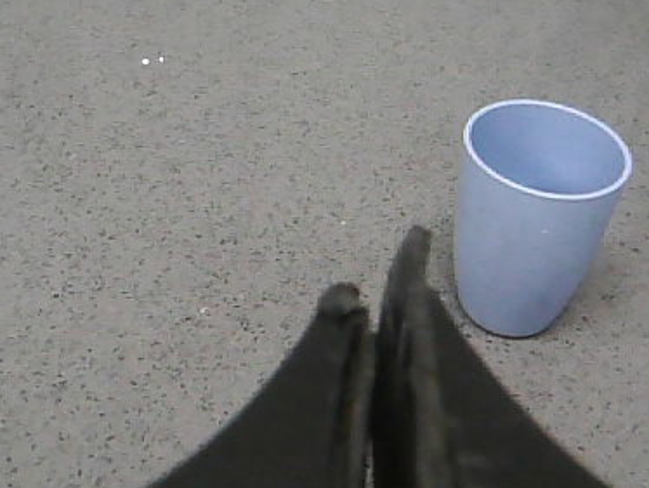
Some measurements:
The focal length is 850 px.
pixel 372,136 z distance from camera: 57.3 cm
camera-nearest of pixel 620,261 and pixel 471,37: pixel 620,261
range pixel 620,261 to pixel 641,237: 3.0 cm
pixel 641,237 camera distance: 51.0 cm
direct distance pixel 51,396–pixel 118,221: 12.2 cm
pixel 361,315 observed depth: 11.1 cm
